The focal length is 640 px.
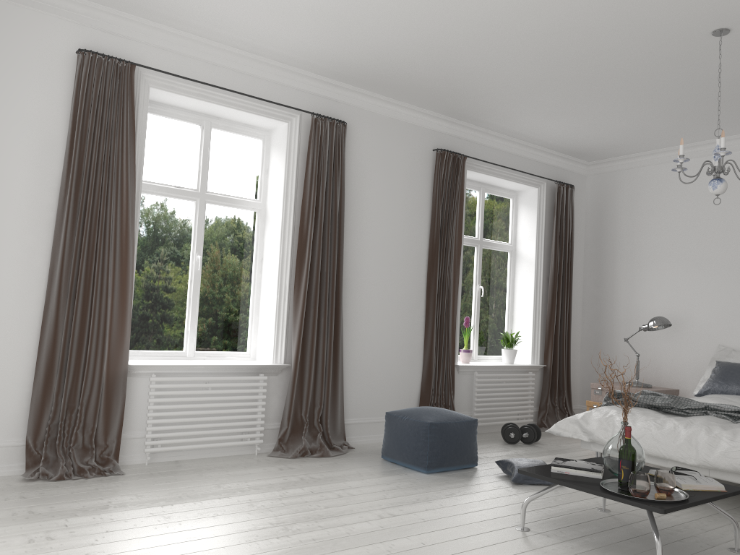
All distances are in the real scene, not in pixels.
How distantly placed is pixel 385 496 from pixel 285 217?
2.33 meters

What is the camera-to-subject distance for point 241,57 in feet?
15.9

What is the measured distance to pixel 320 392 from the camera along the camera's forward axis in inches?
199

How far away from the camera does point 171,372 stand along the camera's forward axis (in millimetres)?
4497

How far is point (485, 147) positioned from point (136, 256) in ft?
12.1

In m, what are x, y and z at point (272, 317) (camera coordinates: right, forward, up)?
(-0.78, 5.11, -0.32)

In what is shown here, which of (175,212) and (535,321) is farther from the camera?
(535,321)

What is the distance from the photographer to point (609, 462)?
336 centimetres

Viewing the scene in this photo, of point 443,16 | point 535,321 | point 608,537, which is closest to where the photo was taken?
point 608,537

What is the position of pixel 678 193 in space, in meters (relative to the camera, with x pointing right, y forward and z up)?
(3.20, 6.65, 0.87)

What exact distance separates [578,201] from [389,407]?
3504 mm

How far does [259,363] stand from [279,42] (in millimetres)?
2405

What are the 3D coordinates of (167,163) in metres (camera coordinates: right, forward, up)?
(-1.55, 4.90, 0.87)

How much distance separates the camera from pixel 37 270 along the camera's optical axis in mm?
4028

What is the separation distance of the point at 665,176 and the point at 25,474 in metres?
6.37

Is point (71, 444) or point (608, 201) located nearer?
point (71, 444)

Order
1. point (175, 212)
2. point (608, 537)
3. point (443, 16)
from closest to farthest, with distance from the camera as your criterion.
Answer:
point (608, 537)
point (443, 16)
point (175, 212)

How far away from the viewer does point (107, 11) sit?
4.24m

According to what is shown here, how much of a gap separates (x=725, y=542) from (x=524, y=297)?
3893 mm

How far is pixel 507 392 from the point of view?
6500mm

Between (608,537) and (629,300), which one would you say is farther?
(629,300)

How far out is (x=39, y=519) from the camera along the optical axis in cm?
314

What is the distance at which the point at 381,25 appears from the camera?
428 centimetres
